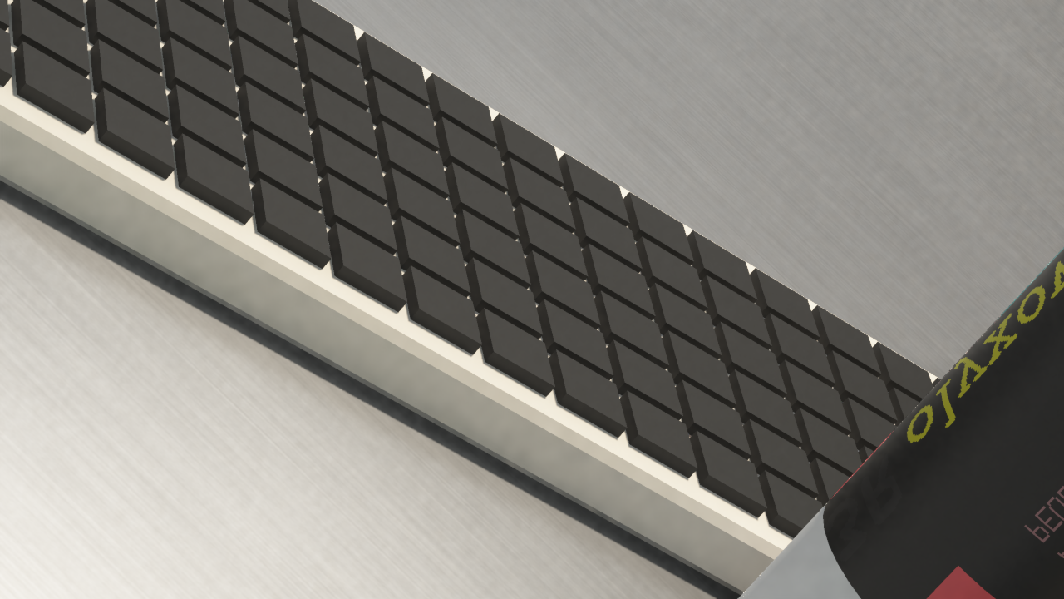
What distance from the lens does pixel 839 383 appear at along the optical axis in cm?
100.1

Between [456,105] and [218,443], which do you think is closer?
[218,443]

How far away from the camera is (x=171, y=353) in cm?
83.3

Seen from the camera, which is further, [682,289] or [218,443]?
[682,289]

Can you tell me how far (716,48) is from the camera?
46.19 inches

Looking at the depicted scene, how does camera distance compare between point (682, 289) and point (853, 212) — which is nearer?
point (682, 289)

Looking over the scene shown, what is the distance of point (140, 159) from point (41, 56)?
28mm

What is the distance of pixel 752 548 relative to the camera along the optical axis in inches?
35.85

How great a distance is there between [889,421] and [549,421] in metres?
0.14

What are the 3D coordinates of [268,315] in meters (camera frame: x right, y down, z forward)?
(-0.052, 0.003, 0.863)

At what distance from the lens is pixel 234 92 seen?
89.8 cm

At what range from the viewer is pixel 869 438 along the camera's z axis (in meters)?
0.98

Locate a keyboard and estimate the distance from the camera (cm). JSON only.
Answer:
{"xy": [450, 264], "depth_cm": 90.5}

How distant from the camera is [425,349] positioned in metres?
0.87

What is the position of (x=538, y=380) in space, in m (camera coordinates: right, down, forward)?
(0.001, 0.016, 0.892)

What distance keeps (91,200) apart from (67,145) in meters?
0.01

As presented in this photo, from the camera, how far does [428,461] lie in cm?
87.0

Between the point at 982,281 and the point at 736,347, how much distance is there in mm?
213
